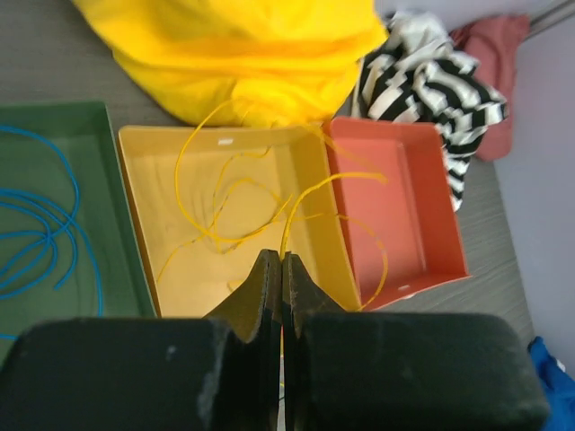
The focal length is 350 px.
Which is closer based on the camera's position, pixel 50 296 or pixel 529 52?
pixel 50 296

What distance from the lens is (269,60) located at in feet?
1.042

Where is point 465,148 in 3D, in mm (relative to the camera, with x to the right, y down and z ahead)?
(245, -95, 484)

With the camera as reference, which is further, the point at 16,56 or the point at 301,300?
the point at 16,56

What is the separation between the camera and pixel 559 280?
2.007ft

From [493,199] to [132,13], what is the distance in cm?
60.0

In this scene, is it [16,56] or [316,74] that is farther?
[316,74]

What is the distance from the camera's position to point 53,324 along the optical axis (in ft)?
0.110

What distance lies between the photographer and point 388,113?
0.448 metres

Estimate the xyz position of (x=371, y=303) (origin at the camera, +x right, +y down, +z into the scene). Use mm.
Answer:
(87, 90, 369)

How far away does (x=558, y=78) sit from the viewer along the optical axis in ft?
1.889

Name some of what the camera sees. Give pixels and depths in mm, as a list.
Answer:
- red tray [449,242]: 451 mm

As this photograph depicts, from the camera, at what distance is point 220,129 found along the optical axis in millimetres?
280

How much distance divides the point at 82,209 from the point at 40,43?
0.139m

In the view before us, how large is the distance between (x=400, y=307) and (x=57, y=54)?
0.446m

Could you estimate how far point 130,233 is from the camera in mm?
259

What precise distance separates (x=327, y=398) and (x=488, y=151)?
0.657 m

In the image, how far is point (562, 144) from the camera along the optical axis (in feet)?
1.913
